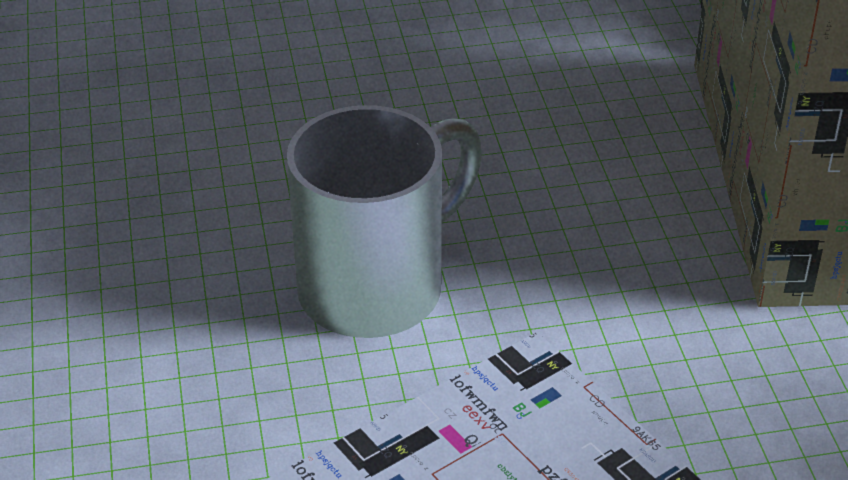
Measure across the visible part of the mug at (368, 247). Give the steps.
Real size: about 10.5 cm
Edges: (353, 336), (392, 108)
Size in the image = sqrt((392 - 353)^2 + (336 - 108)^2) = 231 px
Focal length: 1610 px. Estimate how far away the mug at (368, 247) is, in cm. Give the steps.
Depth = focal length * real size / size in the image = 1610 * 10.5 / 231 = 73.2 cm
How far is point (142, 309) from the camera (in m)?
0.752
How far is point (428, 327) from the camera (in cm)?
74.3
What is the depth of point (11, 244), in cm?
78.6
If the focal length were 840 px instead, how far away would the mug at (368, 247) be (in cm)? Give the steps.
Depth = focal length * real size / size in the image = 840 * 10.5 / 231 = 38.2 cm
